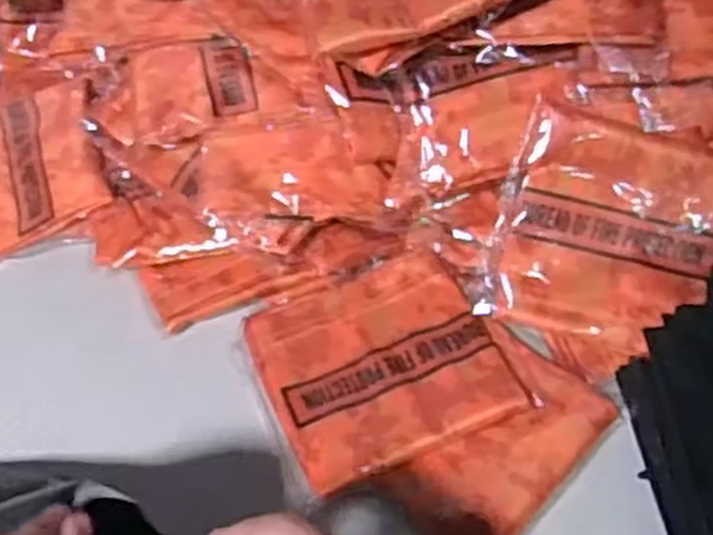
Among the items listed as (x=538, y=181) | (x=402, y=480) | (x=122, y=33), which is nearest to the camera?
(x=402, y=480)

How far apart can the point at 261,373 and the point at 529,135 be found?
0.202 meters

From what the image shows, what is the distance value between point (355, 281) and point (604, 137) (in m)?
0.165

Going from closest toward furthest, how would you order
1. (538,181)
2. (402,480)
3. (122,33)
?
(402,480) < (538,181) < (122,33)

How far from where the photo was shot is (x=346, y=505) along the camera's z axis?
46.2cm

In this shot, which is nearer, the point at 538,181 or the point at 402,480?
the point at 402,480

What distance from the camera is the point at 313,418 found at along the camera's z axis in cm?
49.0

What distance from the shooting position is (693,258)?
1.703 feet

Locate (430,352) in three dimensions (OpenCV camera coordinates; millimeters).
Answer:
(41, 47, 509)

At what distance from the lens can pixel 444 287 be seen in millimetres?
535

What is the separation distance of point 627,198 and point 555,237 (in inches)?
1.78

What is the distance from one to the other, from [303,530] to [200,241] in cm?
25.6

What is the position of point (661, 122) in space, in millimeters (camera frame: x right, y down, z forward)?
(178, -84, 533)

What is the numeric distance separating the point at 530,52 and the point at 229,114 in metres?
0.178

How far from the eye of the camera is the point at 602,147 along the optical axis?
51.1 cm

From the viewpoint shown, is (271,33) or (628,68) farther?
(271,33)

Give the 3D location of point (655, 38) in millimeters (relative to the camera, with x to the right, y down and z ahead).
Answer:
(167, -128, 511)

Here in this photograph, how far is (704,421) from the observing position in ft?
1.437

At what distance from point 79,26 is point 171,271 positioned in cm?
18.7

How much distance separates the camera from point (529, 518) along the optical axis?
0.456m

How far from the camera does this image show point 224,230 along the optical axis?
532mm

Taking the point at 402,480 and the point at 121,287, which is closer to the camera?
the point at 402,480

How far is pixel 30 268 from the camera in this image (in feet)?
1.852
